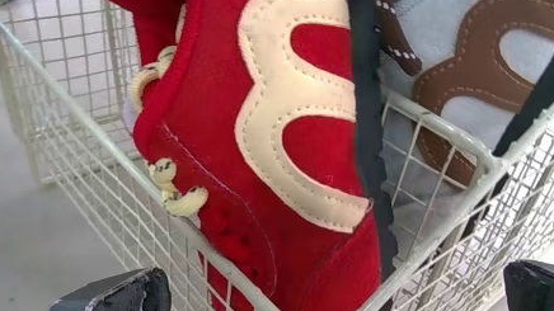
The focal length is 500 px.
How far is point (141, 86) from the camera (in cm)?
14.1
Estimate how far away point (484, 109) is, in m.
0.148
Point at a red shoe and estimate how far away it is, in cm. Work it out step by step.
Location: (245, 125)
Opposite edges: (135, 141), (379, 121)
Apparent size = sqrt((379 - 135)^2 + (141 - 121)^2) = 245 px
Real size: about 6.8 cm
Depth = focal length * real size / apparent size = 500 * 6.8 / 245 = 13.9 cm
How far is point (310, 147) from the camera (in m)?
0.129
